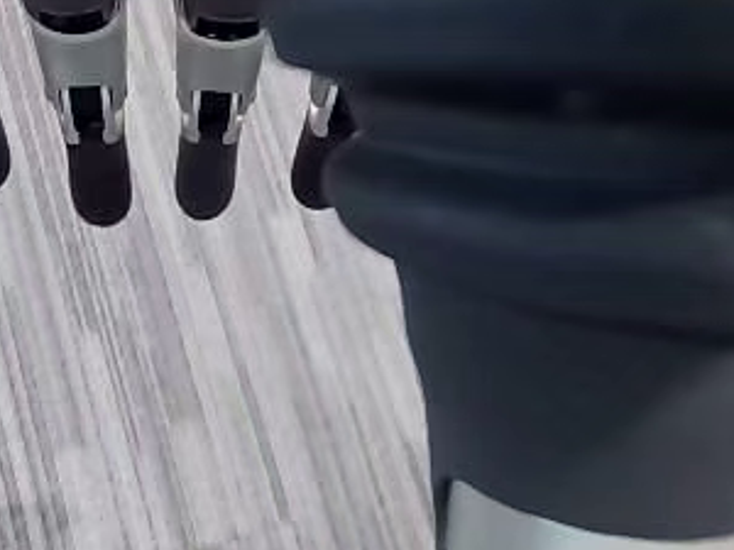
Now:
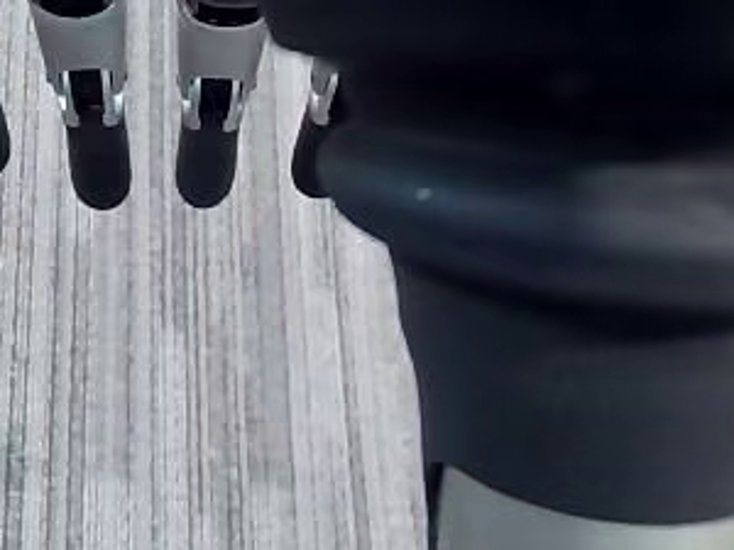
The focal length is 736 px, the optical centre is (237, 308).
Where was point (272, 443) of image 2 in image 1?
[179, 393]
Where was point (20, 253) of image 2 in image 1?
out of view
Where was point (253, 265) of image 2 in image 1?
[136, 273]
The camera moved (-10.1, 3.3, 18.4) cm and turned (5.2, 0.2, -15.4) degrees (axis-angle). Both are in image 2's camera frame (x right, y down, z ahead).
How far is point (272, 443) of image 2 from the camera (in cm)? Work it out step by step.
In image 1: (179, 393)
Lens distortion: small
Corrected for the turn = (179, 393) rotated by (-5.2, -0.2, 15.4) degrees = (146, 442)
Disparity in x = 146 − 272 = -126 px
Pixels from centre = 146 − 237 = -91 px
Depth = (focal length × move right − pixels from centre × move ahead) ÷ disparity = (736 × (-10.1) − (-91) × 18.4) ÷ (-126) = (-7433.6 − (-1674.4)) ÷ (-126) = -5759.2 ÷ (-126) = 45.7 cm
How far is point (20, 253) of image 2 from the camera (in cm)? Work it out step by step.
In image 1: out of view, so can't triangulate
Estimated depth ≈ 42.2 cm
